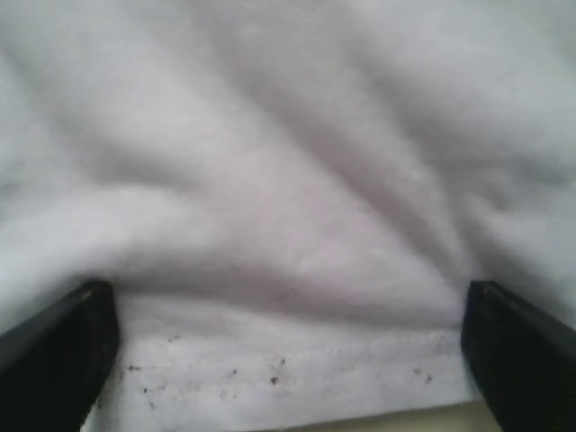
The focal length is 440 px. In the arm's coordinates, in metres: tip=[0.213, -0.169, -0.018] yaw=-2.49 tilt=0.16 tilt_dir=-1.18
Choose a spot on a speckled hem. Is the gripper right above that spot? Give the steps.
Speckled hem: at (288, 368)
Going straight down, the gripper lands at: (292, 314)
Error right in the image ≈ -0.002 m
Error up in the image ≈ -0.012 m
Image right, in the arm's axes = (cos(yaw), sin(yaw)) = (cos(-2.49), sin(-2.49)) = (-0.795, -0.606)
Image up, in the arm's axes = (-sin(yaw), cos(yaw)) = (0.606, -0.795)
Move = error right * image right + error up * image up = -0.002 * (-0.795, -0.606) + (-0.012) * (0.606, -0.795) = (-0.006, 0.011) m
Target = tip + move = (0.213, -0.169) + (-0.006, 0.011) = (0.207, -0.158) m
Distance to move = sqrt((-0.006)^2 + 0.011^2) = 0.013 m
Lined up (within 0.02 m)? 0.013 < 0.02, so yes
